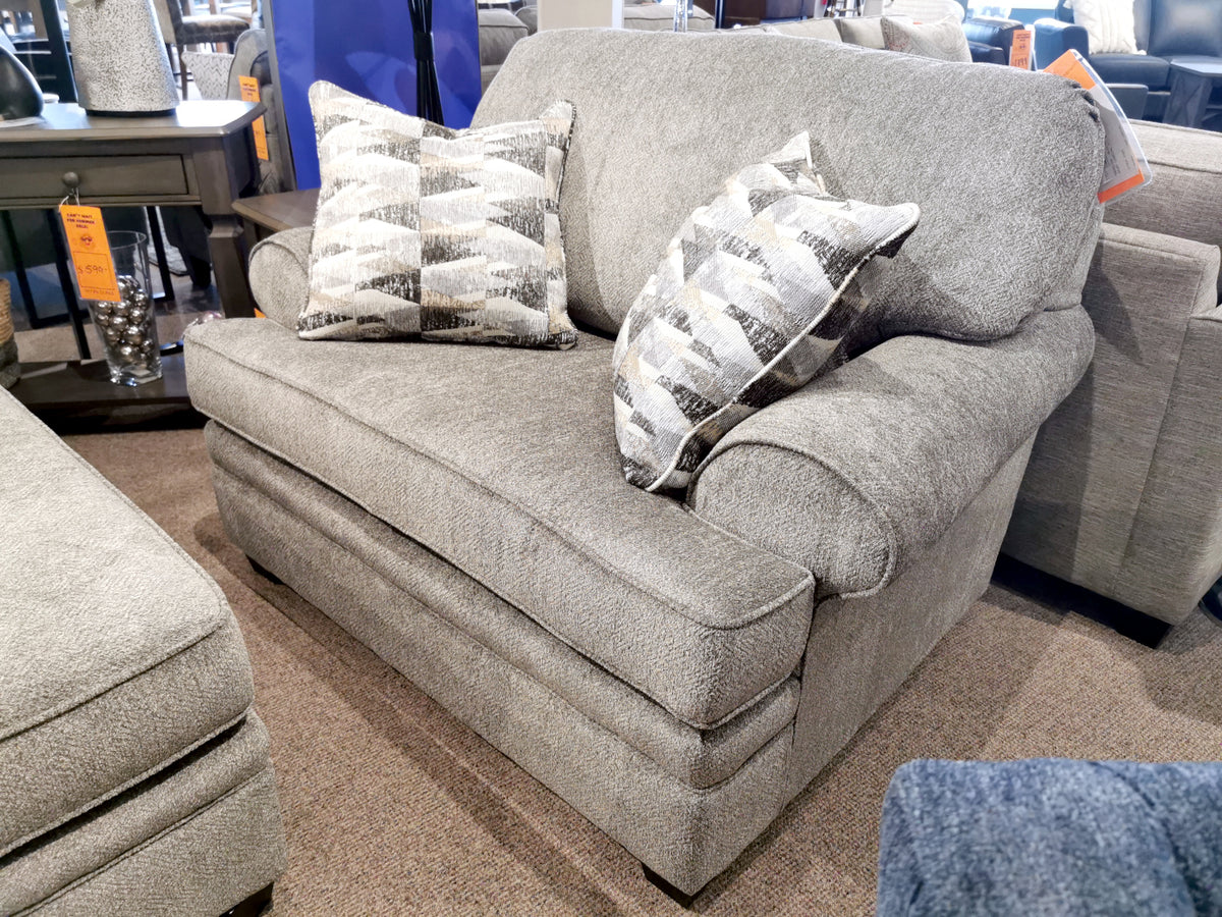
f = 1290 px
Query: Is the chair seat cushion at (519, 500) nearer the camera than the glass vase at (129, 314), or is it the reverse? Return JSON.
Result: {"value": "chair seat cushion"}
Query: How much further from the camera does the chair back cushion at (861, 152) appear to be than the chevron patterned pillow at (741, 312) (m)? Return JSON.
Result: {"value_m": 0.25}
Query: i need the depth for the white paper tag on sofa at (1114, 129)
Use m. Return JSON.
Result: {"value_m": 1.76}
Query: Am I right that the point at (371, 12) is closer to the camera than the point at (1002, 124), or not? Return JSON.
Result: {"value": false}
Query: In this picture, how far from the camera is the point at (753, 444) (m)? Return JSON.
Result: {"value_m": 1.51}
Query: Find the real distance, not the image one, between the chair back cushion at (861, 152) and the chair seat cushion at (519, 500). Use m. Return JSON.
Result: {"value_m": 0.70}
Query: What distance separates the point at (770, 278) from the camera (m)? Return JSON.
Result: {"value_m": 1.55}
